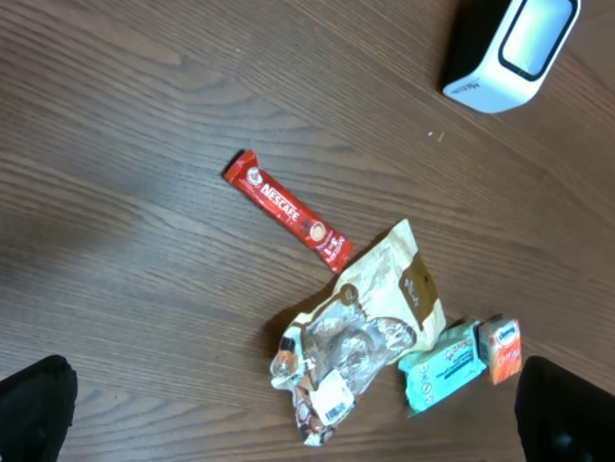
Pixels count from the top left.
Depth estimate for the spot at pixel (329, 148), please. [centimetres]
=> 41.3cm
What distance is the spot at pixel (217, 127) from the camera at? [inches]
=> 14.1in
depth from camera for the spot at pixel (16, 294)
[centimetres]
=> 30.2cm
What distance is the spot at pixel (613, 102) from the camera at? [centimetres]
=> 63.0cm
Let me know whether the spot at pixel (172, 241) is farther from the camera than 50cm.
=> No
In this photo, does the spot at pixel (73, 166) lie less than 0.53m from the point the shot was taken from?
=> Yes
